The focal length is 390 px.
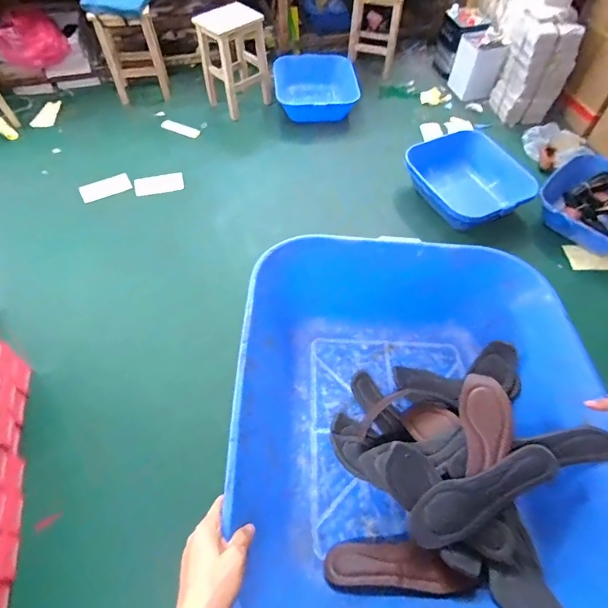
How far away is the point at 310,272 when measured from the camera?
2.264 feet

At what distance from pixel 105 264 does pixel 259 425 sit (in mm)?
1568

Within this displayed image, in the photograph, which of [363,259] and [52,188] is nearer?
[363,259]

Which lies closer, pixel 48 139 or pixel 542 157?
pixel 542 157

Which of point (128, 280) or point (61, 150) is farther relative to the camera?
point (61, 150)

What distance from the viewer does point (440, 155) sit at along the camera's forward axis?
78.76 inches

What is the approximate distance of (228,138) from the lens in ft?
7.54

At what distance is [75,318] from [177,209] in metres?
0.76

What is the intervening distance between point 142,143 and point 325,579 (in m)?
2.38

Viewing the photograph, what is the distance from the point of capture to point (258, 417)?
1.731 feet

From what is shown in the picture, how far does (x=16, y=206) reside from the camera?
1998mm

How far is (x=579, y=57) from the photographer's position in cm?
200.2

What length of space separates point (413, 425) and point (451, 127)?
225.5 centimetres

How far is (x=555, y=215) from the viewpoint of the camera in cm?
172.7

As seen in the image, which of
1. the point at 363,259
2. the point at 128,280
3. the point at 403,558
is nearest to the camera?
the point at 403,558

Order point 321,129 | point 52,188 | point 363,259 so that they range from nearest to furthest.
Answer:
point 363,259, point 52,188, point 321,129

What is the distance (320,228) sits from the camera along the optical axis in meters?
2.00

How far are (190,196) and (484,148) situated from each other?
150.7cm

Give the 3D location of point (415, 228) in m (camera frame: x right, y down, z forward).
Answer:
(0.571, -0.378, 1.953)

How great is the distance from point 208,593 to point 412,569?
28.6cm

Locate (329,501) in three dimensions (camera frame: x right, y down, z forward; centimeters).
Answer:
(3.9, 29.7, 57.1)

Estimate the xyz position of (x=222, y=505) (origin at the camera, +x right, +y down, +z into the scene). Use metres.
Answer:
(-0.088, 0.219, 0.416)

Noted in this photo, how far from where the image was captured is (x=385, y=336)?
76.5cm
